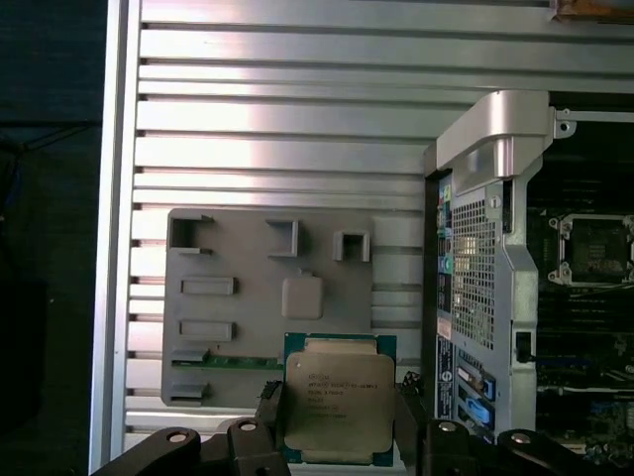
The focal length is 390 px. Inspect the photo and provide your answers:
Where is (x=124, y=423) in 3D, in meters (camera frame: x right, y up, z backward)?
(-0.205, -0.193, -0.415)

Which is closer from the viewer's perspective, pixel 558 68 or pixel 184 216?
pixel 184 216

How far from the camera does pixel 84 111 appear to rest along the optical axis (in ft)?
4.146

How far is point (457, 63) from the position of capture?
425 millimetres

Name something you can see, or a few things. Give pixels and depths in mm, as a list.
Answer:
- cpu (335, 381): 153 mm

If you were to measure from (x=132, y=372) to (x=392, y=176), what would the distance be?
35.0 centimetres

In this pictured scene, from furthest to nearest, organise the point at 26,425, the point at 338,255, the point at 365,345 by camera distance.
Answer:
1. the point at 26,425
2. the point at 338,255
3. the point at 365,345

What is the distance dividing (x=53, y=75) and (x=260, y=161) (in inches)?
49.19

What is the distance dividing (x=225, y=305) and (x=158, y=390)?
0.387ft

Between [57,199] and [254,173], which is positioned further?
[57,199]

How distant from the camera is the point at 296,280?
0.275 m

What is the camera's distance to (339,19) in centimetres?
42.6

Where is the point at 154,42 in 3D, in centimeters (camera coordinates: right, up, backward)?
(-17.8, 22.1, -42.7)

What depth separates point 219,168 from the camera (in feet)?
1.390

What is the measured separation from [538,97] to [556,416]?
32.1 cm

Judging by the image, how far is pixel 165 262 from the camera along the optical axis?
0.414 meters

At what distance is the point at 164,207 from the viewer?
1.393 feet

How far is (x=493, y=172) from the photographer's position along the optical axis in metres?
0.271
